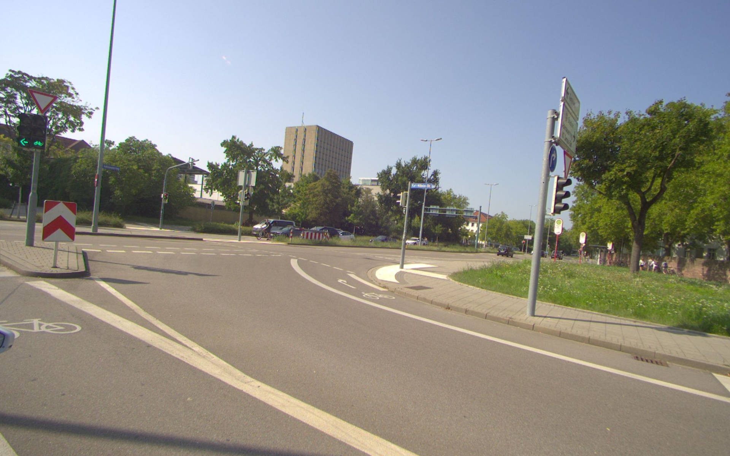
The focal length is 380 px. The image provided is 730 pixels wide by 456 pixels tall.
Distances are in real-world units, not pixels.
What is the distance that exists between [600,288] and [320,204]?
180ft

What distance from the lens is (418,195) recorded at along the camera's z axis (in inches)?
3137

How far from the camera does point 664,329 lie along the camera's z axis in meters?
8.71

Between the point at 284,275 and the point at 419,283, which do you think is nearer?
the point at 284,275

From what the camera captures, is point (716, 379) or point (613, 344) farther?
point (613, 344)

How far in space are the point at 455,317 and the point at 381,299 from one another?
1.96 m

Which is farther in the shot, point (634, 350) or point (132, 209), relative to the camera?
point (132, 209)

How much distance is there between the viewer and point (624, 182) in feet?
69.0

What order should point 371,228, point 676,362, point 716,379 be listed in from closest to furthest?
1. point 716,379
2. point 676,362
3. point 371,228

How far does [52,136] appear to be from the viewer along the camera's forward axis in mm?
51395

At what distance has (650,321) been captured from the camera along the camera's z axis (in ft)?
30.0

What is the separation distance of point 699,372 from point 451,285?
6.72 m

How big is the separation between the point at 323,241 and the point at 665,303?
72.8 feet

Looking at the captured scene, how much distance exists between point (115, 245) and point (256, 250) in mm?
5493

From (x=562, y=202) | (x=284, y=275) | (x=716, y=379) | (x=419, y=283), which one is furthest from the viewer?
(x=419, y=283)

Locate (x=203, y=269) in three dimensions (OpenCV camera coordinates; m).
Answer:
(-4.48, 0.83, 10.29)

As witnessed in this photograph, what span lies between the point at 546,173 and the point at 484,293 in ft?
13.2

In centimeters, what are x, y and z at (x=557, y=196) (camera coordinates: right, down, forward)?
(425, -89, 836)

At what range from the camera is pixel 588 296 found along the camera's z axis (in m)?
11.1

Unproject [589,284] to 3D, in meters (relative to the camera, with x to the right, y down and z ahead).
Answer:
(8.25, 1.63, 13.89)

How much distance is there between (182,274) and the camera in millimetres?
9127

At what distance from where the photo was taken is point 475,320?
8062 millimetres

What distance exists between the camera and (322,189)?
65.2 meters
